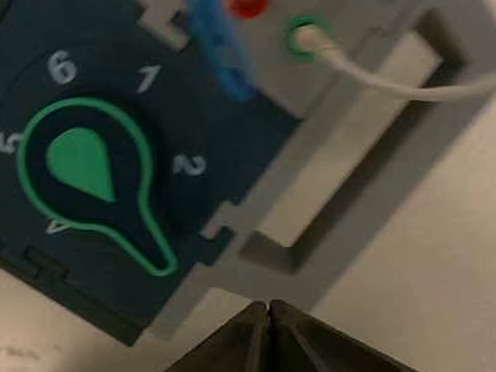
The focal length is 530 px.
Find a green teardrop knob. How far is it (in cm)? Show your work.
Position in the image: (89, 171)
Opposite edges: (83, 230), (140, 127)
Span in the image = √((140 - 83)² + (230 - 127)²) = 118 px
Physical span ≈ 3.9 cm
Distance = focal length × physical span / span in the image = 530 × 3.9 / 118 = 17.5 cm
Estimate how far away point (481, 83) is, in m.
0.173
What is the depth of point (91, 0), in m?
0.169
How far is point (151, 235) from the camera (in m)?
0.174
